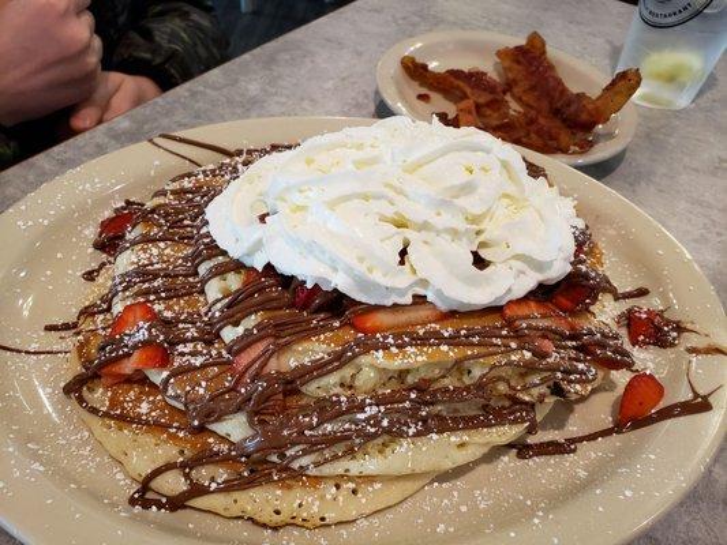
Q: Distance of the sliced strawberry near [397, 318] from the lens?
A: 41.4 cm
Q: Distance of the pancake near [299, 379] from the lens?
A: 40.3 cm
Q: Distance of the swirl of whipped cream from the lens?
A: 42.2 cm
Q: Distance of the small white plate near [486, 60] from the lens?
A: 67.4 cm
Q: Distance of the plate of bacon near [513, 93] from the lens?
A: 63.6 cm
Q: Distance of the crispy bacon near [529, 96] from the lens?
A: 62.4 cm
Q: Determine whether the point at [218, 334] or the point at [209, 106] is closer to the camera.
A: the point at [218, 334]
